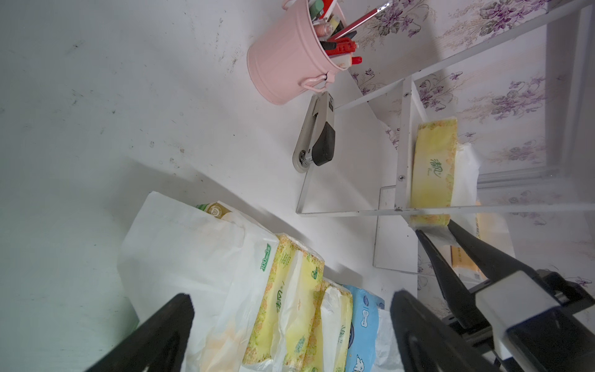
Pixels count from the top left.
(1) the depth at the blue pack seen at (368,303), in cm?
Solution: I'd say 34.8cm.
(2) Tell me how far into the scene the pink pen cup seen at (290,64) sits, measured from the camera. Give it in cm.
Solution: Estimated at 25.8cm.
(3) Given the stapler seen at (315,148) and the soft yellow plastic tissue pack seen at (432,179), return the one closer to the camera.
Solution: The soft yellow plastic tissue pack is nearer.
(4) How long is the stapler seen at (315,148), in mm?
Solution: 132mm.
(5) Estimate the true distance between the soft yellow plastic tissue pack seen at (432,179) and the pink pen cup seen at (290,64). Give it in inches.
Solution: Estimated: 8.1in.
